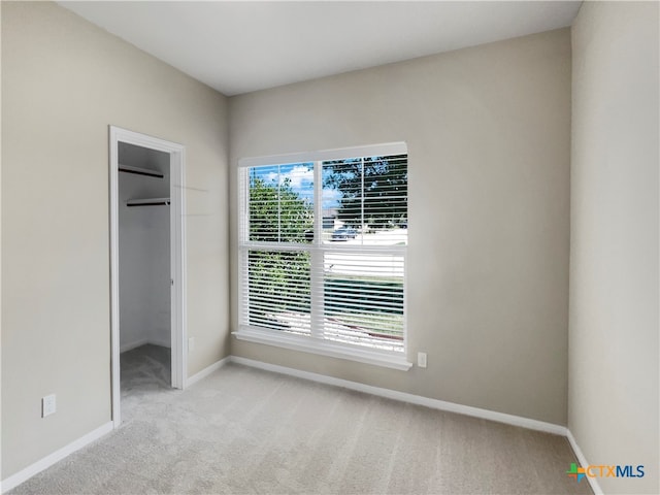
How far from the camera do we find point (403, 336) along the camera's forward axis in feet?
8.99

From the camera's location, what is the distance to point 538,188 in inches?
89.0

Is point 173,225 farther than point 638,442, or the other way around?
point 173,225

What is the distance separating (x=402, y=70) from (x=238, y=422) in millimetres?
2913

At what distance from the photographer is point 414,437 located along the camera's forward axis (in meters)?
2.22

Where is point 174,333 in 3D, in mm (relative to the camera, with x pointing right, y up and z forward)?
(-1366, -758, 2967)

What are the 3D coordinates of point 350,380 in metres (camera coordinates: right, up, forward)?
(0.17, -1.15, 2.92)

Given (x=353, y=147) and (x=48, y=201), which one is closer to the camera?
(x=48, y=201)

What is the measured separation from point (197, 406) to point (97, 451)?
0.67 meters

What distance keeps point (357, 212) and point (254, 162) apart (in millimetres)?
1205

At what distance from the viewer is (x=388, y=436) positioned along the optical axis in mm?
2232

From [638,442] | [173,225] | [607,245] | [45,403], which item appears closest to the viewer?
[638,442]

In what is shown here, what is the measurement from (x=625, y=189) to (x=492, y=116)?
1.15 metres

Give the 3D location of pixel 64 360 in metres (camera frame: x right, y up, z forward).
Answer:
(-1.62, -0.69, 2.06)

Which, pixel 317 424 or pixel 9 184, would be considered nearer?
pixel 9 184

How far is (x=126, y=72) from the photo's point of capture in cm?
241

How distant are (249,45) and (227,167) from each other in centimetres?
126

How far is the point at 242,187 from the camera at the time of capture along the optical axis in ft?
11.2

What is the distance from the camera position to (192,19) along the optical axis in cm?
213

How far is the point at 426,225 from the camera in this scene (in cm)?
259

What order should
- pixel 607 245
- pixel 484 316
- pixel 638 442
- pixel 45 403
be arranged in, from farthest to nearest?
pixel 484 316, pixel 45 403, pixel 607 245, pixel 638 442

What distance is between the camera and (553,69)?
2.21m

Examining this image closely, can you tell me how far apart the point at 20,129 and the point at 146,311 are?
2661 millimetres
